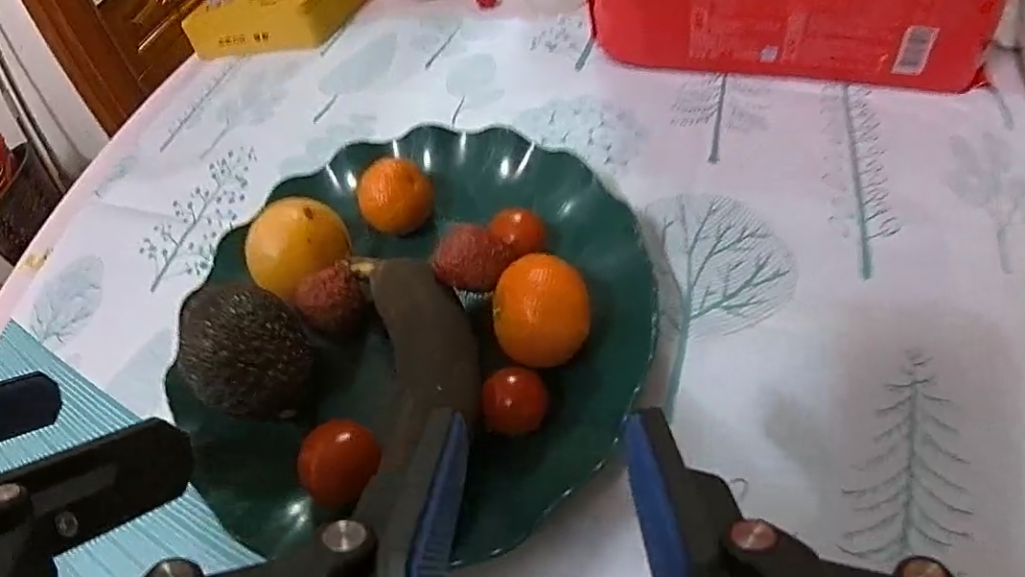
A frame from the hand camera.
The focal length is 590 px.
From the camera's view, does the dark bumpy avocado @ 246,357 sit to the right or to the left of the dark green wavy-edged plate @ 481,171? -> left
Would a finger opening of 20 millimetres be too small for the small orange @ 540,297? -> Yes.
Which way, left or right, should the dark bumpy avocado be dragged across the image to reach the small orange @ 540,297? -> right
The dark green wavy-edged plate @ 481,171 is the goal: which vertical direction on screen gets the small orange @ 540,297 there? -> up
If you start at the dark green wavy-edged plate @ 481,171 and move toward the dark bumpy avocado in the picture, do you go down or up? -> down
